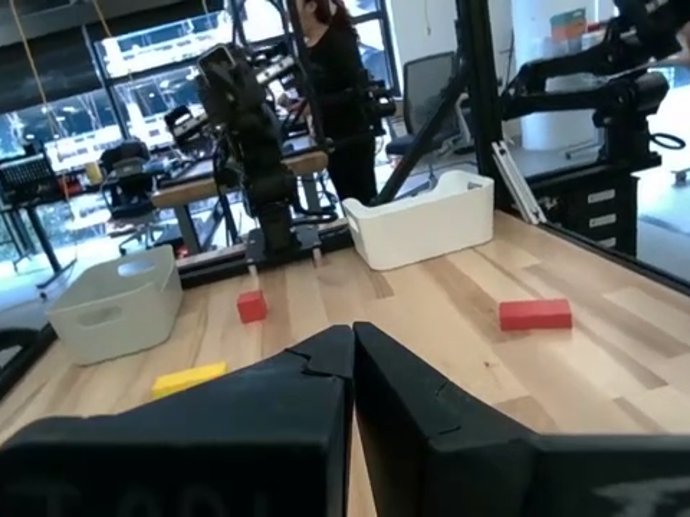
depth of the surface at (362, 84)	6.6 feet
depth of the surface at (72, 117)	11.9 feet
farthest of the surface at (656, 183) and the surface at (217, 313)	the surface at (656, 183)
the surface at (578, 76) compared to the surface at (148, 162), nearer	the surface at (578, 76)
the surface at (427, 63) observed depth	12.5 feet
